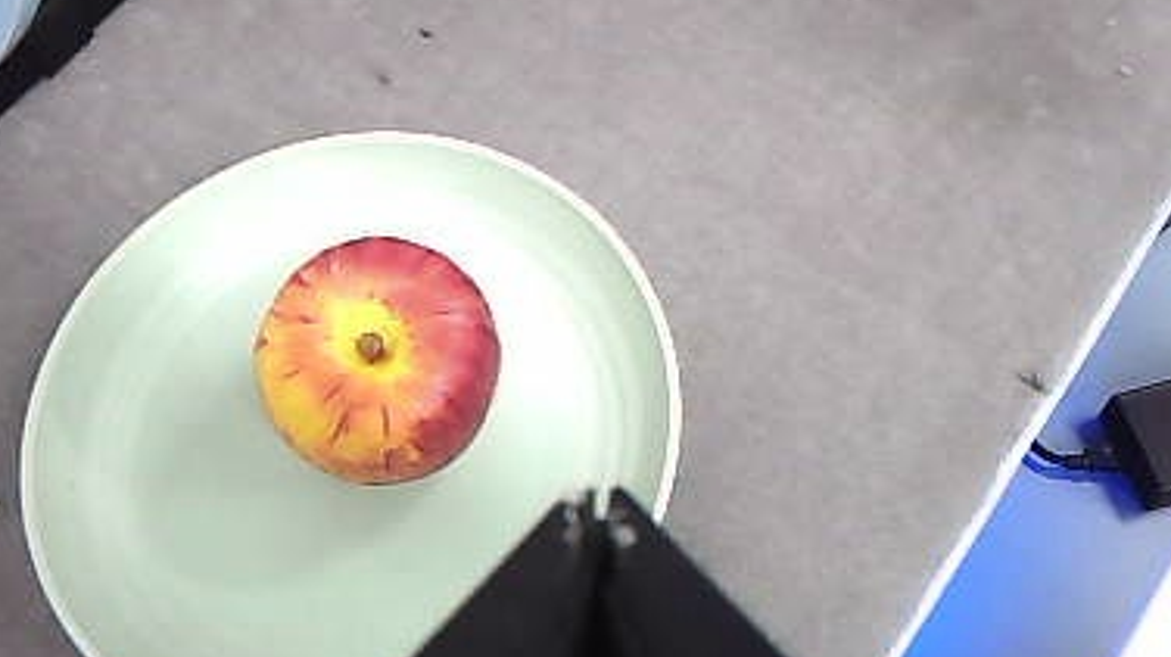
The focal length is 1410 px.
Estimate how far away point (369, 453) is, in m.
0.401
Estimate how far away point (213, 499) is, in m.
0.448
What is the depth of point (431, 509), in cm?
44.1
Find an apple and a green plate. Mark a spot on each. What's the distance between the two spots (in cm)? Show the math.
Apple: pixel (378, 356), depth ≈ 39.7 cm
Green plate: pixel (182, 527), depth ≈ 44.3 cm
Offset in the image plane ≈ 8.9 cm
Depth offset = 44.3 − 39.7 = 4.6 cm
Straight-line distance = √(offset in the image plane² + depth offset²) = √(8.9² + 4.6²) = 10.0 cm
